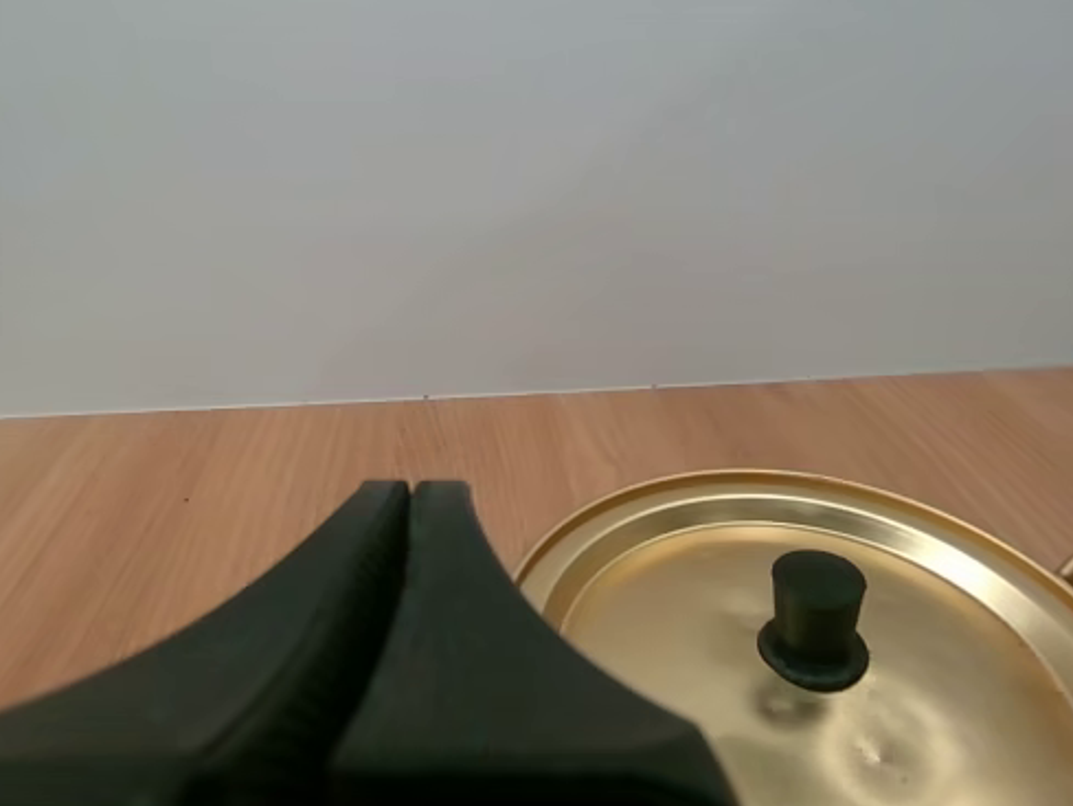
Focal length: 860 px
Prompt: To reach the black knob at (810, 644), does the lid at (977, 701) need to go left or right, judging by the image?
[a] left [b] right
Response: a

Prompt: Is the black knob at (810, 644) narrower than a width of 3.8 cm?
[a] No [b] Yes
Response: b

